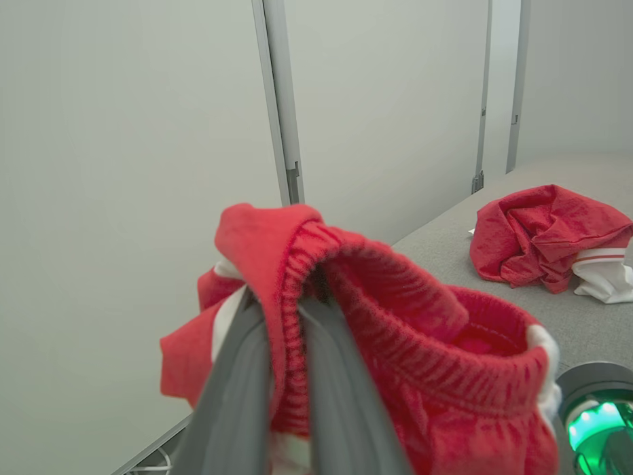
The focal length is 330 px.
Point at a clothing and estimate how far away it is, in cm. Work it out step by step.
Pixel: (551, 235)
Edges: (550, 291), (568, 190)
Apparent span = sqrt((568 - 550)**2 + (291 - 190)**2) = 103 px
Real span ~ 13.0 cm
Depth = focal length * real span / apparent span = 330 * 13.0 / 103 = 41.7 cm
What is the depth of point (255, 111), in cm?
64.3
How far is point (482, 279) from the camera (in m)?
0.483
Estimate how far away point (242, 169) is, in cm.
64.8
